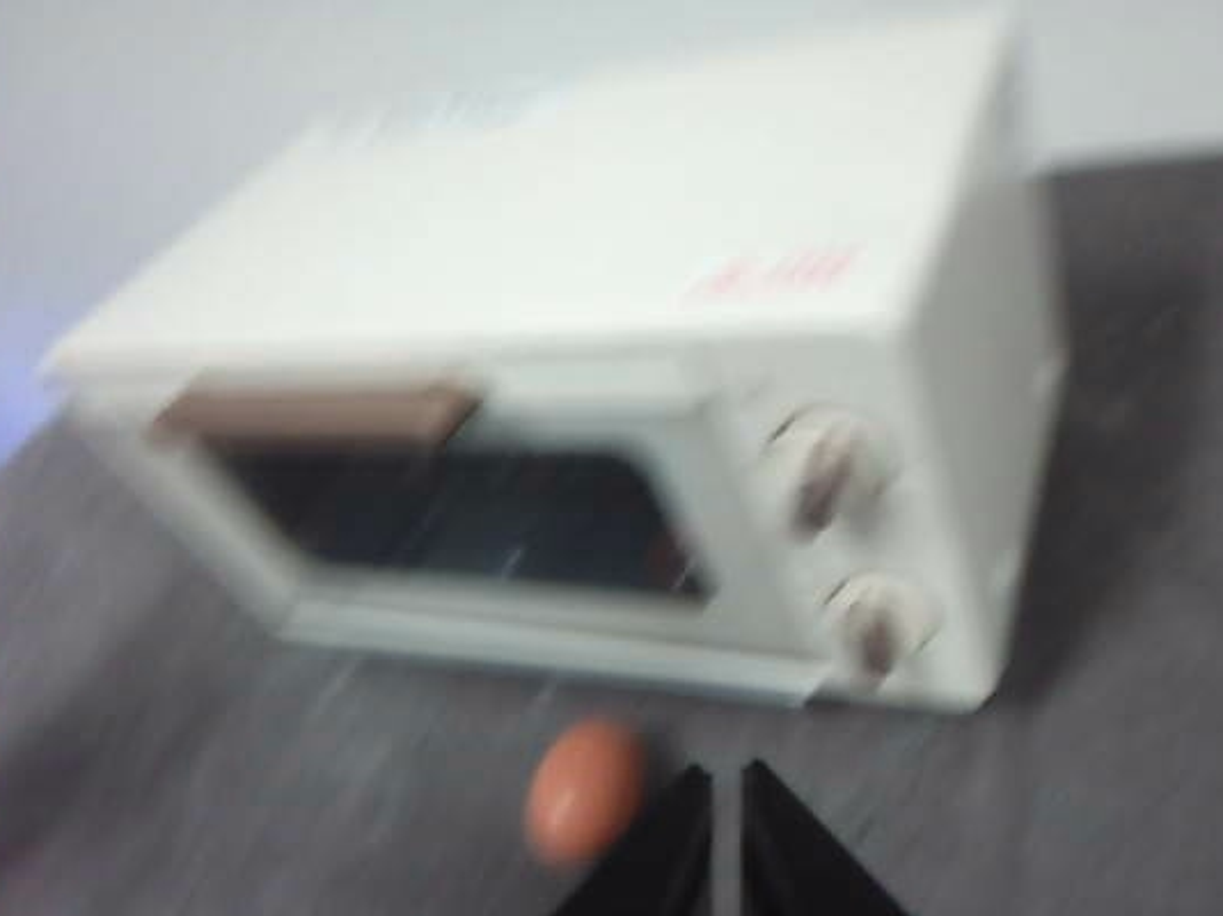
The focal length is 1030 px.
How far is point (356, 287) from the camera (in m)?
0.373
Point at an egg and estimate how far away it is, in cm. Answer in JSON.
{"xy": [582, 793], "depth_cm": 39.5}
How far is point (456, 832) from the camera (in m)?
0.443
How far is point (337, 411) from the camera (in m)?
0.339
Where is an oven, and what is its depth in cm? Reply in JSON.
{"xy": [587, 378], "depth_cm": 31.7}
